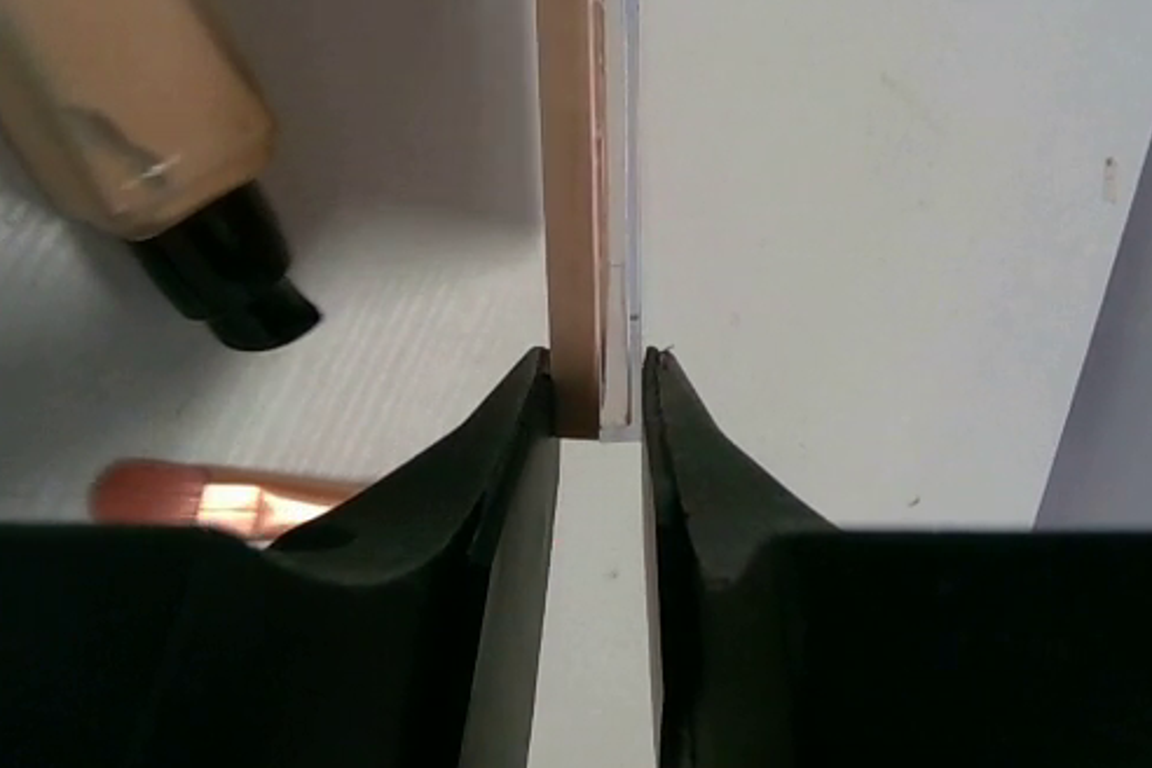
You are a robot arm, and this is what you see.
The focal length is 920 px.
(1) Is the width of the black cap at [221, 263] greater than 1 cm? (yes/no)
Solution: yes
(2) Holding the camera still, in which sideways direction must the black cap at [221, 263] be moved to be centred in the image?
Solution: right
